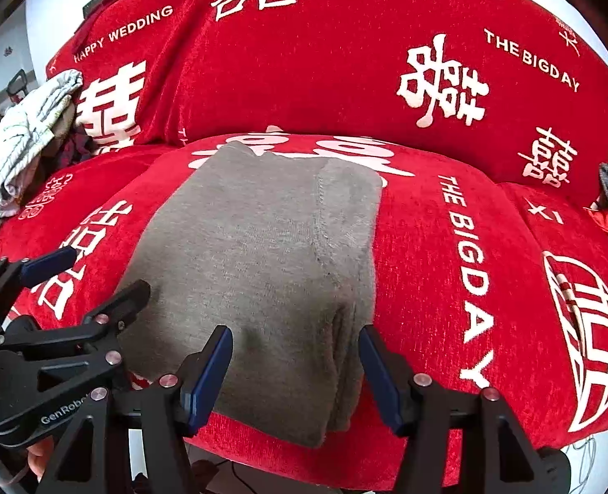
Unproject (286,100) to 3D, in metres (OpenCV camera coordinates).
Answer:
(-0.032, -0.292, 0.445)

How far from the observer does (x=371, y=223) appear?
18.0 centimetres

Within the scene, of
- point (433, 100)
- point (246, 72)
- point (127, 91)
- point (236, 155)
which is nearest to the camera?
point (236, 155)

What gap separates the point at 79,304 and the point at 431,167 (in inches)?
21.67

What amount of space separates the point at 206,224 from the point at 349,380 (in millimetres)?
158

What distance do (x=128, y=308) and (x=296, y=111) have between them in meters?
0.470

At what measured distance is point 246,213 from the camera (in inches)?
8.22

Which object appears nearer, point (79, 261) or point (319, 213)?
point (319, 213)

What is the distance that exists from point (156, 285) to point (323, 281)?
0.116 meters

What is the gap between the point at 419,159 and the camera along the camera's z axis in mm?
414

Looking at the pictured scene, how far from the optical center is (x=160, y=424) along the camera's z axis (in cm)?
5.0

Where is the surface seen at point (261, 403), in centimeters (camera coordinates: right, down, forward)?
(-2.3, 8.7, 12.1)

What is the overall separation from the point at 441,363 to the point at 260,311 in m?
0.143

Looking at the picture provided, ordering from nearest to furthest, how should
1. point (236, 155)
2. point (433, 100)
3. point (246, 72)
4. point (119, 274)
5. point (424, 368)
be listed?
point (424, 368)
point (119, 274)
point (236, 155)
point (433, 100)
point (246, 72)

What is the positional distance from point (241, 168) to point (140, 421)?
26.2 centimetres

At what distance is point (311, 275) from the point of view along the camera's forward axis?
0.517 feet

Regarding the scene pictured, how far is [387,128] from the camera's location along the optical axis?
44.8 cm

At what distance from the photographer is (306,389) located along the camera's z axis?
0.122 metres

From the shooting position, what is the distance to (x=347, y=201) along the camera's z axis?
8.20 inches

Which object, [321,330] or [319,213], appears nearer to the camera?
[321,330]

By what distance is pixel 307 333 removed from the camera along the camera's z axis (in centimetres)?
13.7

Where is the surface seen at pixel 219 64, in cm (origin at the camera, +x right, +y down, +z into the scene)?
(-17.2, -39.4, 41.7)

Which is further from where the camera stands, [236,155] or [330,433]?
[236,155]
